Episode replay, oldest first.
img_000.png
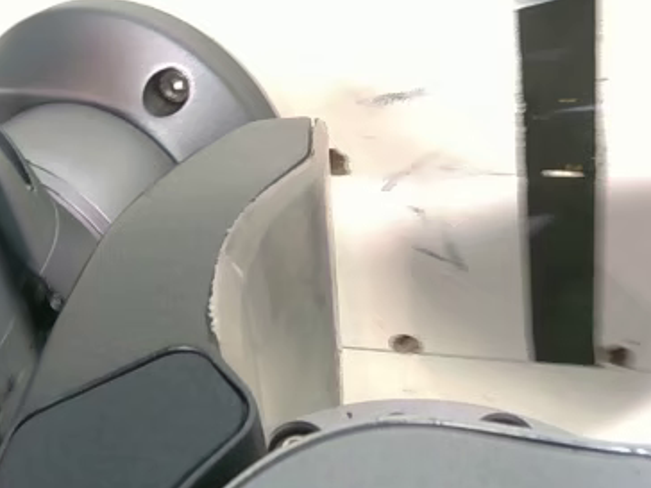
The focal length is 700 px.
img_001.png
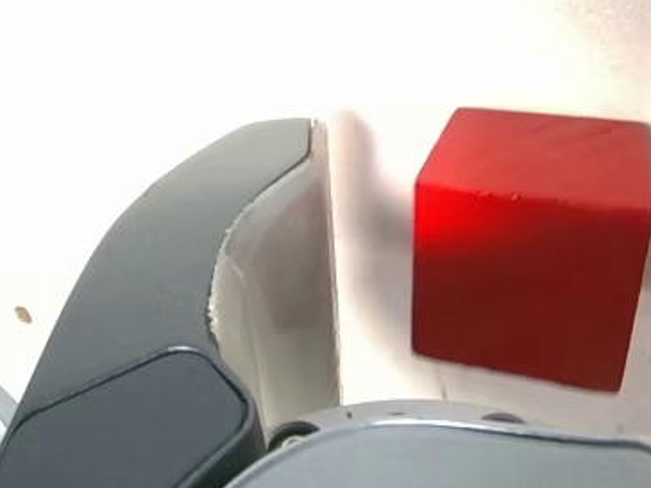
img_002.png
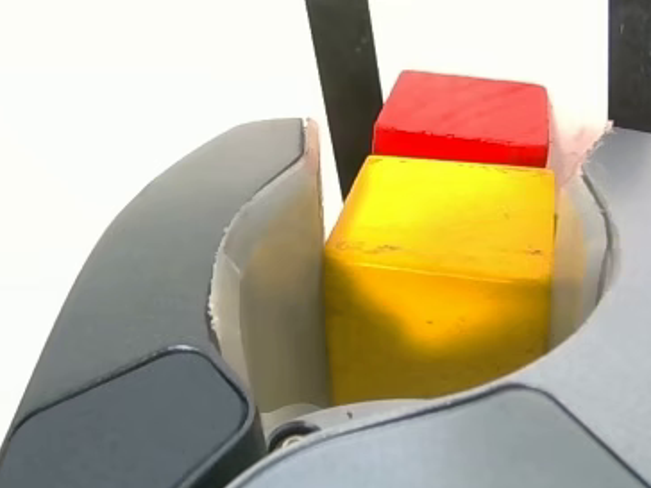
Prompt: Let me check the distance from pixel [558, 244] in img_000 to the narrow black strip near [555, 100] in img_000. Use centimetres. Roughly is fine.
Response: about 4 centimeters

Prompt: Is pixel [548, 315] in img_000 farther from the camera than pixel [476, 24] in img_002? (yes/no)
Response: yes

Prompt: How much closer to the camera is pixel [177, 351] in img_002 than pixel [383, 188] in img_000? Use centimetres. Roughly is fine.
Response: 13 centimeters

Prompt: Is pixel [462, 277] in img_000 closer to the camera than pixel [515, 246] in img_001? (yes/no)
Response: no

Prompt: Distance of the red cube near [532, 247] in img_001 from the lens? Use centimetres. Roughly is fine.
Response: about 12 centimeters

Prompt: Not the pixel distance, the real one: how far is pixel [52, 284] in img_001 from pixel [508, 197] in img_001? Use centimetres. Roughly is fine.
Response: about 18 centimeters

